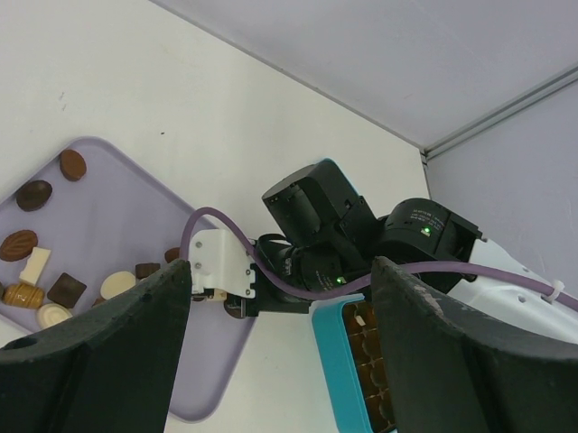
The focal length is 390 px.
For this image, determine the depth of the spot at pixel column 435, row 345. Roughly is fine.
About 9 cm from the camera.
How far into the scene is the spot at pixel column 17, row 172, counting from the camera? Roughly is fine.
About 40 cm.
What is the depth value of the spot at pixel column 231, row 242? Roughly is fine.
It's about 37 cm away.
How do the spot at pixel column 260, row 167 and the spot at pixel column 102, row 133 compare, which is closer to the camera?
the spot at pixel column 102, row 133
what is distance of the spot at pixel column 175, row 129 to the camera
Roughly is fine.
That's 55 cm.
what is distance between the spot at pixel column 435, row 345 and the spot at pixel column 175, row 129
Roughly is fine.
Approximately 53 cm.
How much distance lies between the spot at pixel column 260, row 167 and the spot at pixel column 231, row 242, point to point? Roughly is fine.
Around 28 cm, point to point.
